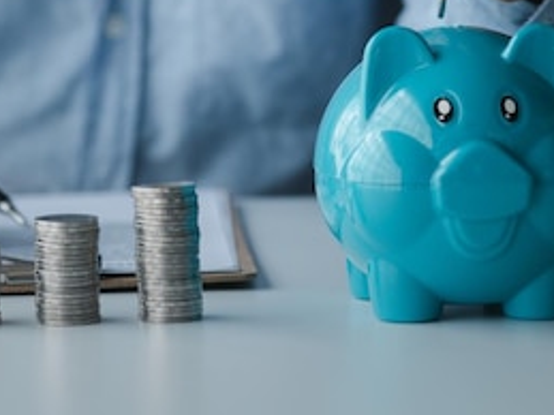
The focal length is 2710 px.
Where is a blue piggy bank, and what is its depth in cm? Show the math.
Position in the image: (460, 172)
Opposite edges: (456, 28), (465, 302)
Span in the image = √((465 - 456)² + (302 - 28)²) = 274 px
Physical span ≈ 9.7 cm
Depth = focal length · physical span / span in the image = 2710 · 9.7 / 274 = 95.9 cm
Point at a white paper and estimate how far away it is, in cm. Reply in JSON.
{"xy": [9, 236], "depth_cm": 117.1}
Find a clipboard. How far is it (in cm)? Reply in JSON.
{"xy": [9, 274], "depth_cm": 106.6}
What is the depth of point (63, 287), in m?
0.995
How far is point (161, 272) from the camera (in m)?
0.997
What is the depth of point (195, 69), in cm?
150.5
